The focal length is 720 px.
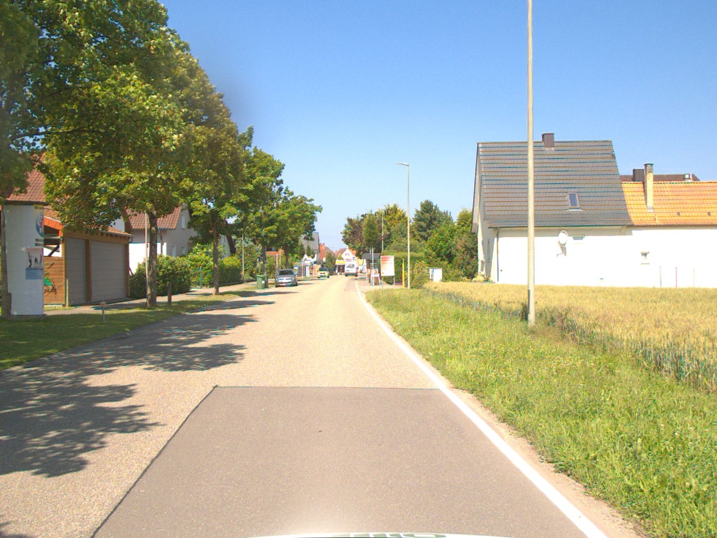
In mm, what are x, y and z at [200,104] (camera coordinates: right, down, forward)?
(-5523, -5454, 25106)

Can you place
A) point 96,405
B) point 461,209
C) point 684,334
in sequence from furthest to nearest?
point 461,209, point 684,334, point 96,405

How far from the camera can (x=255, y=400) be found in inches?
331

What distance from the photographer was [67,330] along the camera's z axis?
18.4m

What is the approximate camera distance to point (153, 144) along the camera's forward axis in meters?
15.0

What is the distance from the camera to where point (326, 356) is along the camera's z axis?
1231 cm

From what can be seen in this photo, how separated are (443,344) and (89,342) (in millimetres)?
7852

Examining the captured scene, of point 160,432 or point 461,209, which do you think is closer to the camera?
point 160,432

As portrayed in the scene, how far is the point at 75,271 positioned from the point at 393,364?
884 inches

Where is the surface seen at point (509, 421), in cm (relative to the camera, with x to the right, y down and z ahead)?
(150, 145, 724)

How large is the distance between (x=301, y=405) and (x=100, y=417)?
2111 mm

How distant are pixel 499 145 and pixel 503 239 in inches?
292

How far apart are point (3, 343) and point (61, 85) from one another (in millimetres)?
5241

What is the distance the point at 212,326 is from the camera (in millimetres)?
19083

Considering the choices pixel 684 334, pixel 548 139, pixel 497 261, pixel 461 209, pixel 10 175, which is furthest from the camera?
pixel 461 209

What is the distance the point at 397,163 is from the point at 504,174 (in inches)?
300

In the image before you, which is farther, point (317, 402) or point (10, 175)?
point (10, 175)

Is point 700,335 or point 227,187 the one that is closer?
point 700,335

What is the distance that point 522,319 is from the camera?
1832cm

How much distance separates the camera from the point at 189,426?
6.98 metres

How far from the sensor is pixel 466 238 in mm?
58933

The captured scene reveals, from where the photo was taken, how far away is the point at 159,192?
27149 millimetres

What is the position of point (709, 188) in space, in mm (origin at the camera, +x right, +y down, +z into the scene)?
(23894, -5205, 49484)
